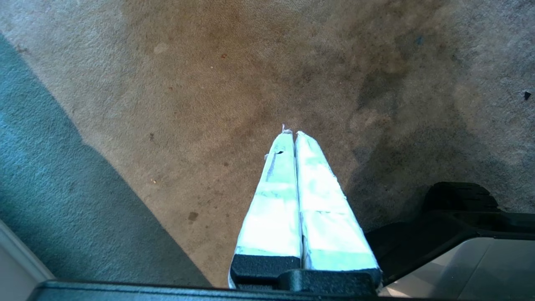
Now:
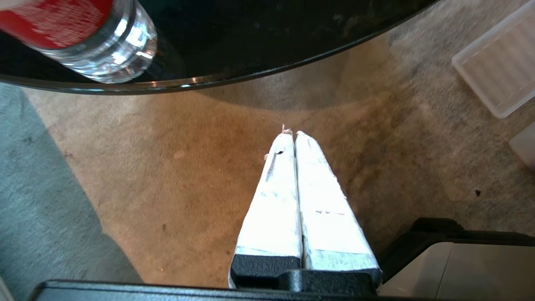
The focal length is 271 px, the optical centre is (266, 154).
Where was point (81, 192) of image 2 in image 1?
[50, 97]
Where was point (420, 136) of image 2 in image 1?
[468, 21]
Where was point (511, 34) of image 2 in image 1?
out of view
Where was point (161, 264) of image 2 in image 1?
[153, 176]
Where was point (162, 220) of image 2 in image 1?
[149, 129]
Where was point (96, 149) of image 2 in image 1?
[56, 41]
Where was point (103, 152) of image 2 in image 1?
[66, 46]
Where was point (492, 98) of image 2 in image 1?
out of view
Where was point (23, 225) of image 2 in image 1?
out of view
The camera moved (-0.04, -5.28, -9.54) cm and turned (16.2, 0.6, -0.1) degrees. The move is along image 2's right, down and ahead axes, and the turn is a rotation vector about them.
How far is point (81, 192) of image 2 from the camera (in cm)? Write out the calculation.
In image 1: (50, 97)
Lens distortion: small
Corrected for the turn = (50, 97) rotated by (-16.2, -0.6, 0.1) degrees = (50, 174)
Disparity in x = 50 − 81 = -31 px
Pixels from centre = 50 − 266 = -216 px
Depth = (focal length × move right − pixels from centre × move ahead) ÷ disparity = (271 × (-0.04) − (-216) × (-9.54)) ÷ (-31) = (-10.84 − 2060.64) ÷ (-31) = -2071.48 ÷ (-31) = 66.8 cm
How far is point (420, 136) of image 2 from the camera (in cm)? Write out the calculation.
In image 1: (468, 21)
Lens distortion: small
Corrected for the turn = (468, 21) rotated by (-16.2, -0.6, 0.1) degrees = (446, 107)
Disparity in y = 107 − 136 = -29 px
Pixels from centre = 107 − 154 = -47 px
Depth = (focal length × move down − pixels from centre × move ahead) ÷ disparity = (271 × (-5.28) − (-47) × (-9.54)) ÷ (-29) = (-1430.88 − 448.38) ÷ (-29) = -1879.26 ÷ (-29) = 64.8 cm
